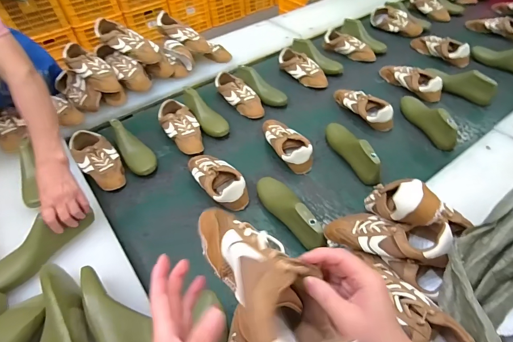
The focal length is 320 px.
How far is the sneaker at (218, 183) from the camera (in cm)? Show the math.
Opposite edges: (193, 156), (245, 207)
Actual span across the line of sight: about 19.7 cm
Span in pixels = sqrt((245 - 193)^2 + (207 - 156)^2) = 73 px
Depth = focal length * actual span / span in pixels = 320 * 19.7 / 73 = 86.4 cm
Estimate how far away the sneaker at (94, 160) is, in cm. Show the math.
Opposite edges: (76, 131), (120, 189)
Actual span across the line of sight: about 21.0 cm
Span in pixels = sqrt((120 - 76)^2 + (189 - 131)^2) = 73 px
Depth = focal length * actual span / span in pixels = 320 * 21.0 / 73 = 92.1 cm
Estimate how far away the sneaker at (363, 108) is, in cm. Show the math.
Opposite edges: (337, 90), (392, 128)
Actual span across the line of sight: about 22.0 cm
Span in pixels = sqrt((392 - 337)^2 + (128 - 90)^2) = 67 px
Depth = focal length * actual span / span in pixels = 320 * 22.0 / 67 = 105.1 cm
